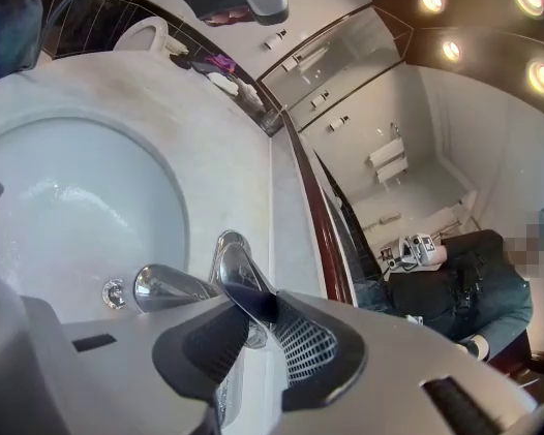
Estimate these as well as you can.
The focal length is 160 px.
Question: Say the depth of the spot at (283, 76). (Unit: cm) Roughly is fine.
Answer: 93 cm

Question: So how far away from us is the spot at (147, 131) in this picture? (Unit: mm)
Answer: 196 mm

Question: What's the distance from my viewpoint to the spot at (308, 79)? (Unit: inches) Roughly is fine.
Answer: 37 in

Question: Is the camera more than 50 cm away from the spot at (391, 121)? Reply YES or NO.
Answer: YES

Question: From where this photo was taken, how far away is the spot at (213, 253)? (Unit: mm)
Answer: 212 mm

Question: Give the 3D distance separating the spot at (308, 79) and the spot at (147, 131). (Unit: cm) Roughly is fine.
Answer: 127 cm

